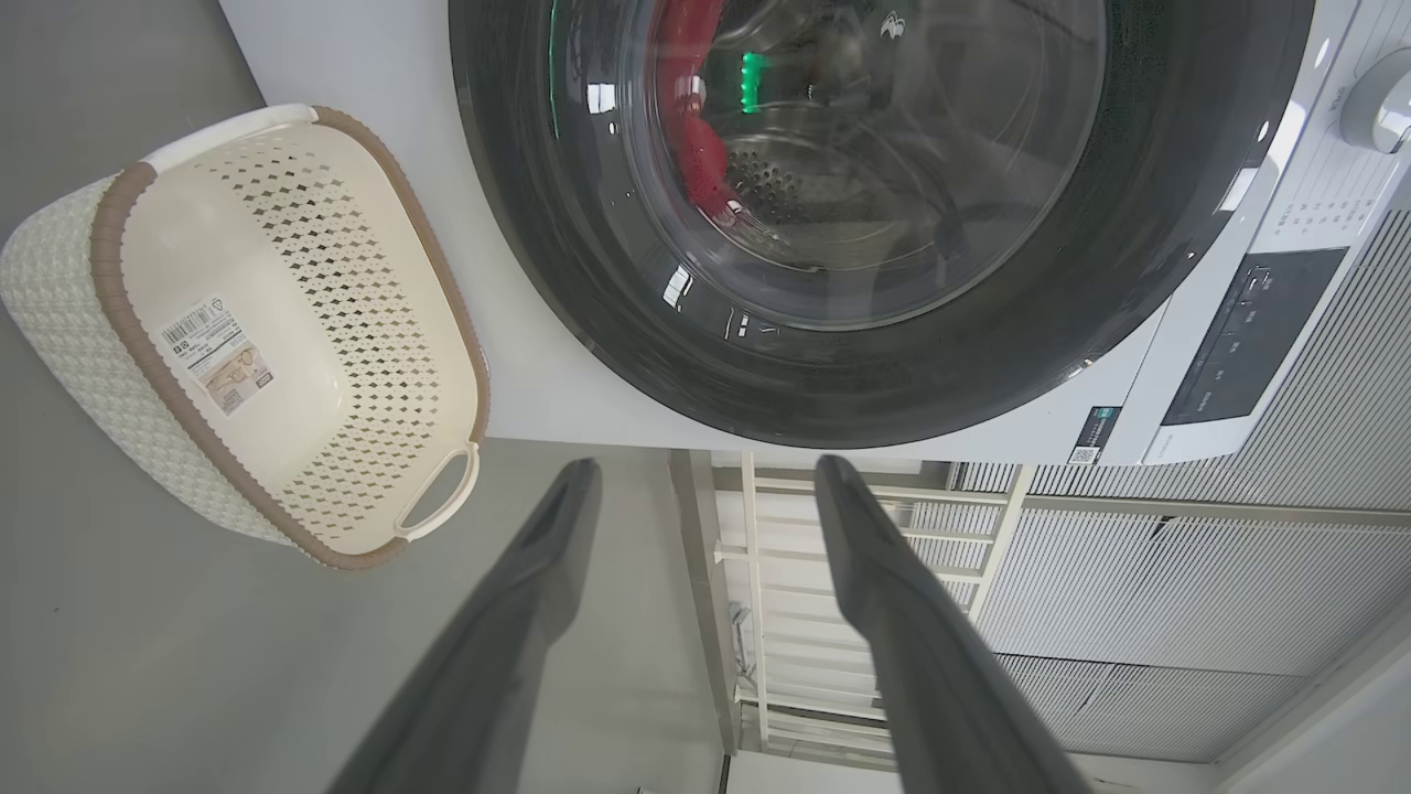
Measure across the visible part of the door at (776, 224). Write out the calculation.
True size ~ 46.6 cm
Opposite edges: (498, 224), (1225, 224)
Size in pixels = 1225 - 498 = 727 px
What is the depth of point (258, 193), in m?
0.416
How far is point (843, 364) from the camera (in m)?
0.432
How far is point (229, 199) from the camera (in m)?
0.410
